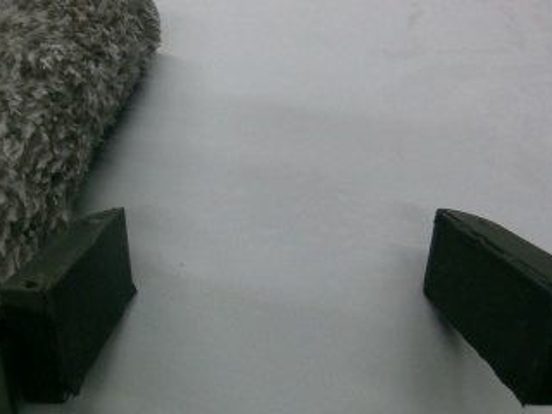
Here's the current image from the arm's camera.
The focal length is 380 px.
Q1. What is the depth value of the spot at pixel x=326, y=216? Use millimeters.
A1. Roughly 118 millimeters.

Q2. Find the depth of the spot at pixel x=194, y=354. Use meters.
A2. Roughly 0.097 meters.

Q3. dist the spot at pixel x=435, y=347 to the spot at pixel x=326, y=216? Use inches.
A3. Roughly 1.8 inches.

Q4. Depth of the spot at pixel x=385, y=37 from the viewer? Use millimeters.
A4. Roughly 156 millimeters.

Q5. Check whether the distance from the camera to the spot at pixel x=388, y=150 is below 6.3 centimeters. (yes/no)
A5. No.

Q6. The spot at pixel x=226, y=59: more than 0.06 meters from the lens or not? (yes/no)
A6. Yes.

